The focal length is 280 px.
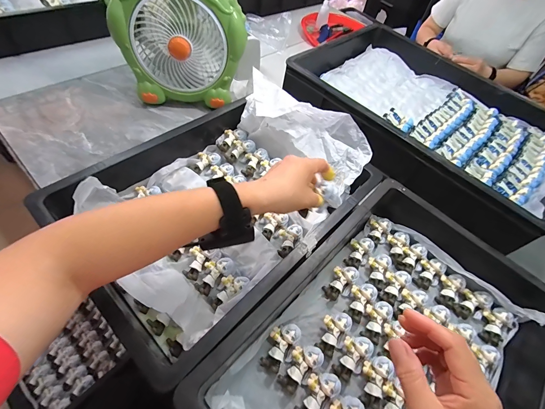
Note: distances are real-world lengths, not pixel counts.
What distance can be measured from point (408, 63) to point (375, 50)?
0.335ft

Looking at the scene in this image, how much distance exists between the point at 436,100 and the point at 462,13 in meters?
0.562

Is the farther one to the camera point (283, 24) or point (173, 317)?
point (283, 24)

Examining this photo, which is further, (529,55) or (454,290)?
(529,55)

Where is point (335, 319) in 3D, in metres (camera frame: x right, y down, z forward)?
(0.089, 0.164, 0.398)

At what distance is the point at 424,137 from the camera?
598 millimetres

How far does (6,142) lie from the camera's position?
23.08 inches

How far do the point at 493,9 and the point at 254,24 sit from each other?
79.7 centimetres

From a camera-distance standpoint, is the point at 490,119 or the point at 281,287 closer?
the point at 281,287

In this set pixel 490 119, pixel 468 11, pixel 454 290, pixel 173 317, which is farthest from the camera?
pixel 468 11

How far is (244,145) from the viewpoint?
54.3cm

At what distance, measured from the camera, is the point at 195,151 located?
21.44 inches

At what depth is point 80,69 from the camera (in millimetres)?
843

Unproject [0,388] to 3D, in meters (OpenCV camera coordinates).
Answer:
(-0.170, 0.114, 0.173)

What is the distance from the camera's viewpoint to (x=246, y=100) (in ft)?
1.755

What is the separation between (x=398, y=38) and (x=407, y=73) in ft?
0.332

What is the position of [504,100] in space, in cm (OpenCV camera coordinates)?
(55.5, -24.8, 66.5)

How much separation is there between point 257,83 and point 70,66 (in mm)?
673

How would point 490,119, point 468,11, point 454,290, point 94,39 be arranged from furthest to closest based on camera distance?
1. point 468,11
2. point 94,39
3. point 490,119
4. point 454,290

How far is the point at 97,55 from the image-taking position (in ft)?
2.773

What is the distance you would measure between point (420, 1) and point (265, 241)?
2.400 metres

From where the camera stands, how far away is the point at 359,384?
372 mm

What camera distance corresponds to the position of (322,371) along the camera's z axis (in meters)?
0.373
